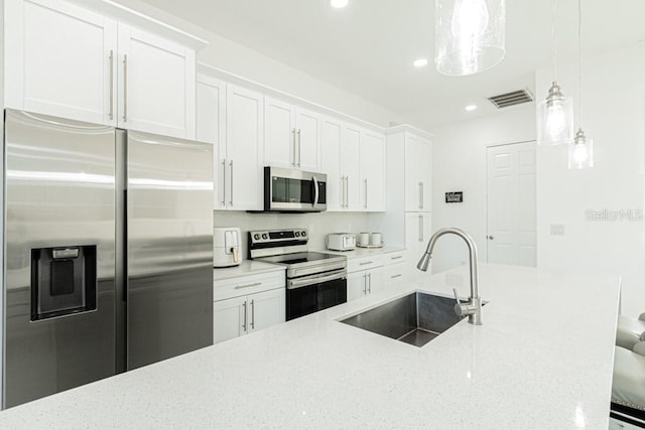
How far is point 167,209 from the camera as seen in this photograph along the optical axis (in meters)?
1.85

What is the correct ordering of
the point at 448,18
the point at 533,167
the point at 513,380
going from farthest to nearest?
1. the point at 533,167
2. the point at 448,18
3. the point at 513,380

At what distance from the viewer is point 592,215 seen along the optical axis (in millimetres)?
3336

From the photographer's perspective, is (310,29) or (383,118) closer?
(310,29)

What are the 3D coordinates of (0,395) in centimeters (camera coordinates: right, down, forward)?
(-137, 77, 139)

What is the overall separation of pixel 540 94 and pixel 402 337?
3.39m

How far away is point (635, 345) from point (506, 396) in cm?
118

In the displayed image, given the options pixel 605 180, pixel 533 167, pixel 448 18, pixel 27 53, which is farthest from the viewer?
pixel 533 167

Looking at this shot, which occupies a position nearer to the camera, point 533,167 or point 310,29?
point 310,29

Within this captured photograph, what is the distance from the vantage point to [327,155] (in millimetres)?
3658

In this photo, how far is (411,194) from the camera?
4.45 meters

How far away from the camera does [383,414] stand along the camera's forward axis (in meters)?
0.72

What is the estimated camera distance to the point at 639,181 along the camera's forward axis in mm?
3090

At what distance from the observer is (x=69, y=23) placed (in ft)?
5.49

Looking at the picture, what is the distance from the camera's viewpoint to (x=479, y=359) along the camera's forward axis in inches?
39.8

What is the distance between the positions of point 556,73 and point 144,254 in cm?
427

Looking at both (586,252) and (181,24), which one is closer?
(181,24)

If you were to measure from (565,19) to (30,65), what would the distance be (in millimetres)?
3688

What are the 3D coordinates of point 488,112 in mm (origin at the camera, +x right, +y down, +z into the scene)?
(2547, -1580, 5004)

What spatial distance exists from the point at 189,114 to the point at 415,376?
2.04 m

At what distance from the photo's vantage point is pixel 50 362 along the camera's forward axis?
4.79 feet

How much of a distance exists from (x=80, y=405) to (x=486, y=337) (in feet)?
4.04

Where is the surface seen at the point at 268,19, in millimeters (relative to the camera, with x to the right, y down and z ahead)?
(-444, -1609, 2680)
